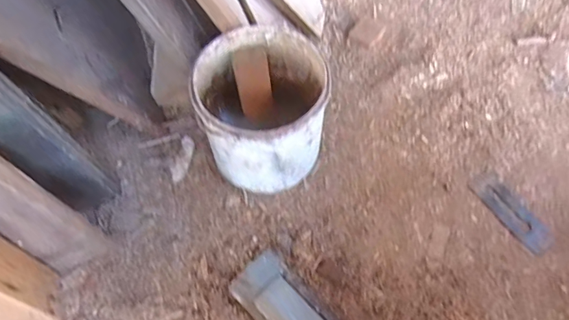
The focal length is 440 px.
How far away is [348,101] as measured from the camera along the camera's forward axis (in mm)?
768

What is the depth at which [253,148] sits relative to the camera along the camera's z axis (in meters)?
0.56

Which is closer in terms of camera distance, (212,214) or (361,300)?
(361,300)

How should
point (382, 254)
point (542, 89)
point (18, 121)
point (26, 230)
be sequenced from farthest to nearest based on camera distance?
point (542, 89)
point (382, 254)
point (26, 230)
point (18, 121)

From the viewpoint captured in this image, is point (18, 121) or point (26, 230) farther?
point (26, 230)

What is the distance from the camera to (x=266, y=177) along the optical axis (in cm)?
63.7

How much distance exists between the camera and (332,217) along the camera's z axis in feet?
2.20

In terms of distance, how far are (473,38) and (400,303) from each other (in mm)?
506

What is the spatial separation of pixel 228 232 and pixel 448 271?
0.33m

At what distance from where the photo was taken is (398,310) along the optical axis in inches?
23.89

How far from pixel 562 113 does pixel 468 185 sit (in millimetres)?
216

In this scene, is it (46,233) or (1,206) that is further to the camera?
(46,233)

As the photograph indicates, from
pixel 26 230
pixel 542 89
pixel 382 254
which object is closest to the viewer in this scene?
pixel 26 230

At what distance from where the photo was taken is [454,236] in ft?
2.14

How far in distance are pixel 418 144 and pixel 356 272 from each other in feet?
0.78

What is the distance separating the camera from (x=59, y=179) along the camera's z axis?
2.006ft

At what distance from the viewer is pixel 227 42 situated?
2.000ft

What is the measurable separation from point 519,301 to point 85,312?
606 millimetres

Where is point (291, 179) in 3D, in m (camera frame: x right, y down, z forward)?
(0.011, 0.029, 0.667)

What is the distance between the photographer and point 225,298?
61.5cm

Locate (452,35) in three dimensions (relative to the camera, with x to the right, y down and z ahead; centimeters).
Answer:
(31.2, -23.0, 81.8)

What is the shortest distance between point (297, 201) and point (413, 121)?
24.1cm

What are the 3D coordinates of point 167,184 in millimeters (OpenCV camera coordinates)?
(-189, 40, 711)
